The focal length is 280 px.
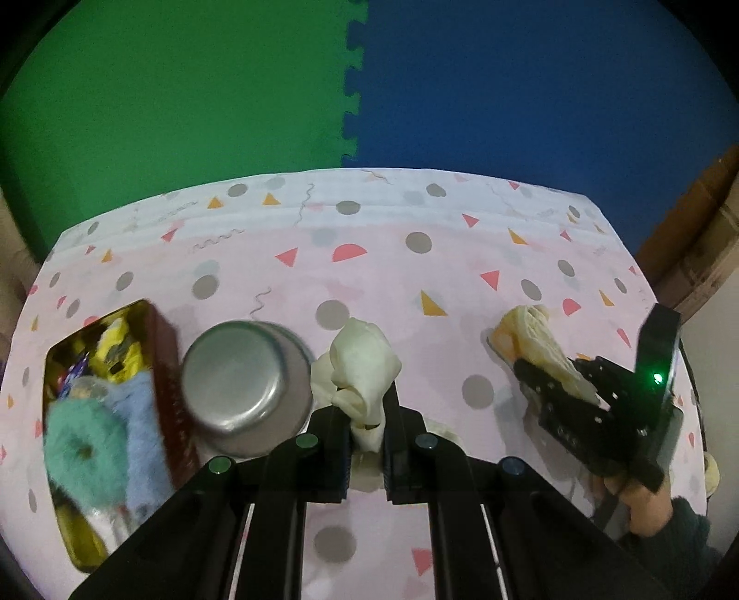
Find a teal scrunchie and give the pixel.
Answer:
(85, 447)

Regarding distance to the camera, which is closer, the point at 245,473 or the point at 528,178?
the point at 245,473

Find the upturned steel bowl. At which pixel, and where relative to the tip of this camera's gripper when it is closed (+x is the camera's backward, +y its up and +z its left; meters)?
[244,383], offset (-0.053, -0.015, 0.087)

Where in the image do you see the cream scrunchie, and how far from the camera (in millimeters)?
[358, 369], 94 millimeters

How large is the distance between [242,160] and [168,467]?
0.42 m

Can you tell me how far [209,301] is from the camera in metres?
0.26

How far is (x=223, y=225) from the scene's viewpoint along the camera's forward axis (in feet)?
1.05

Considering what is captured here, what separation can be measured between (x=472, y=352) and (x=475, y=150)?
355mm

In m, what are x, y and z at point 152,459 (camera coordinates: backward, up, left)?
(-0.123, -0.092, 0.136)

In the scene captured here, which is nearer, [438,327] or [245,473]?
[245,473]

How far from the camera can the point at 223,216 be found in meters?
0.33

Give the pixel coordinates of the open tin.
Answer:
[115, 415]

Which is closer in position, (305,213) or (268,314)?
(268,314)

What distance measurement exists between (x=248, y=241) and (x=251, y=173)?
0.531ft

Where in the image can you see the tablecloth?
(369,258)

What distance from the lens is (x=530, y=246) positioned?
351 mm

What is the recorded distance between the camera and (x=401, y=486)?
0.06 m

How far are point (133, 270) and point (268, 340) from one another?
0.26 m

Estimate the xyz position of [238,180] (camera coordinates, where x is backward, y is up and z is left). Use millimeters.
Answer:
(-376, 209, 203)

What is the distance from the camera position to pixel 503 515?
5.0 centimetres

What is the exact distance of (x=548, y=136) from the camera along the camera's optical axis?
0.37m

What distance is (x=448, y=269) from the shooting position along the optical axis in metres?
0.31
